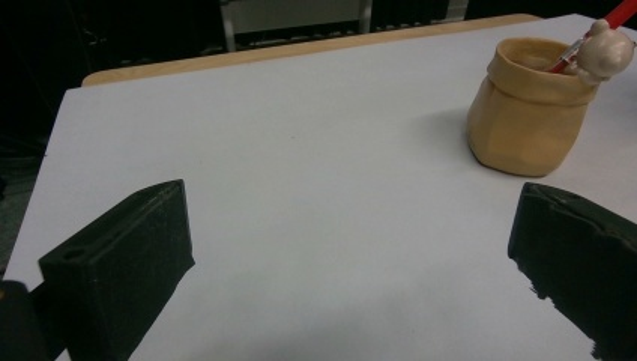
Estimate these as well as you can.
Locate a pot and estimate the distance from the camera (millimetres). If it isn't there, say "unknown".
column 529, row 109, 219 mm
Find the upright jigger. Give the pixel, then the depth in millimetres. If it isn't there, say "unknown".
unknown
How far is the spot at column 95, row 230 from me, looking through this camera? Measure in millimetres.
65 mm
